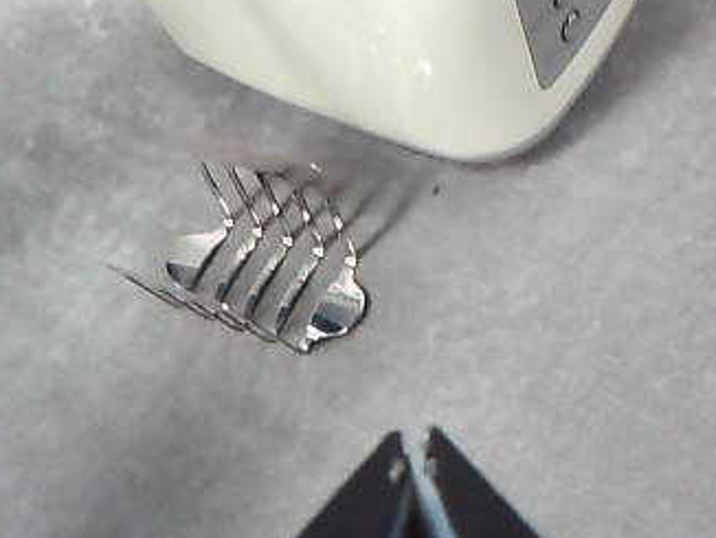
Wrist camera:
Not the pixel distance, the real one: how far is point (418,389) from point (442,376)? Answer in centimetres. Roughly 1.2 centimetres.
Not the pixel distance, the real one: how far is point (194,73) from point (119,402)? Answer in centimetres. Roughly 19.5 centimetres.
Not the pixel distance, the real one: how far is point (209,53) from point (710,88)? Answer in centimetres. Roughly 24.7 centimetres.
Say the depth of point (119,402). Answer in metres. Roughly 0.469 metres.
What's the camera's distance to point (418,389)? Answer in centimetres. Roughly 42.3 centimetres.
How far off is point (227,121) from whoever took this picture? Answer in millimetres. Roughly 533 millimetres.
